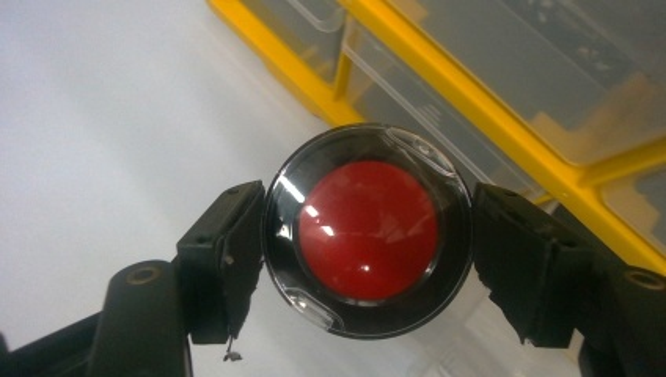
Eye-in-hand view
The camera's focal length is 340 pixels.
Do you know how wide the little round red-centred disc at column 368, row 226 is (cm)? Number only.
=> 3.5
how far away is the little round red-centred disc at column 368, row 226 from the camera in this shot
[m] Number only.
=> 0.085
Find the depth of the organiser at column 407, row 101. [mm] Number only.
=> 160
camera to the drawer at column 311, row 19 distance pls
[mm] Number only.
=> 170
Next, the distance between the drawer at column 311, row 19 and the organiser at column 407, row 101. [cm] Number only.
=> 6.4
